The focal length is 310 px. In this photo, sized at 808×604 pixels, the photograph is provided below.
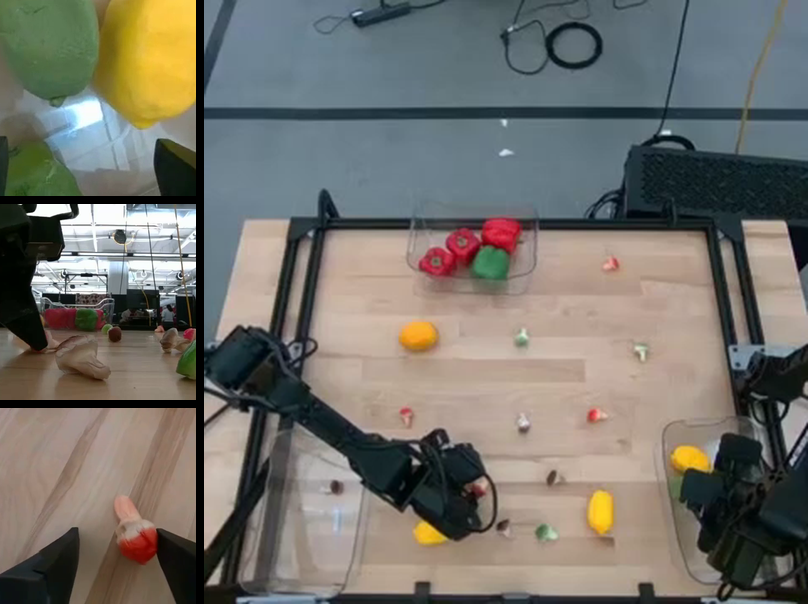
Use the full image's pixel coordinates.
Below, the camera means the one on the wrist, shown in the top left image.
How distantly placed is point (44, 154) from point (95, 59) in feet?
0.165

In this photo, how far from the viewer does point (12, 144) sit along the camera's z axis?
0.160m

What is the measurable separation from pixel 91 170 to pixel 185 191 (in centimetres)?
9.8

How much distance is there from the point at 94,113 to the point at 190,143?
0.070 metres

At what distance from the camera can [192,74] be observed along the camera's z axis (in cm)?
13.2

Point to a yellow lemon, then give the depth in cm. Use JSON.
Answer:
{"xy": [160, 40], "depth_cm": 12.2}

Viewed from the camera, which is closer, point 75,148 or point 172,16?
point 172,16

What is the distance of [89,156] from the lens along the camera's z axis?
0.586 ft

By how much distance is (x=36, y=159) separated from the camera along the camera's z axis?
0.133 metres

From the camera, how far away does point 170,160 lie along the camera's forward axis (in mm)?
97

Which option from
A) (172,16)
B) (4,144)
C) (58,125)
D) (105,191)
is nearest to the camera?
(4,144)

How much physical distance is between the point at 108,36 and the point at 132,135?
73 millimetres

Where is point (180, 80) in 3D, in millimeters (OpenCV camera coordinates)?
(33, -7, 130)

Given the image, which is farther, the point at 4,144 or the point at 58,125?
the point at 58,125

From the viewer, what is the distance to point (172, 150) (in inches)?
3.81

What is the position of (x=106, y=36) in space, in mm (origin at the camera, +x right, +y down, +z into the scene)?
(3, -26, 133)

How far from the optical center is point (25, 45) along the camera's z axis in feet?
0.351

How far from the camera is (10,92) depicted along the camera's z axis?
153 millimetres
